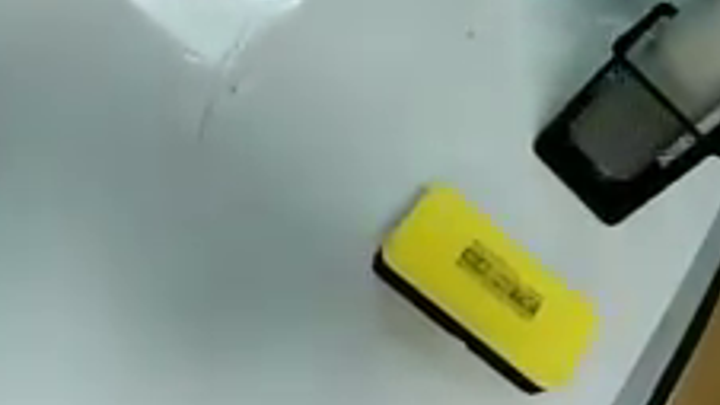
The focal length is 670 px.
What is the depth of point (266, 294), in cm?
30.6
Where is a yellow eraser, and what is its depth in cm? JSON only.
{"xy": [447, 256], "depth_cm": 31.7}
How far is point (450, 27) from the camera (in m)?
0.405
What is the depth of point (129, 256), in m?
0.289
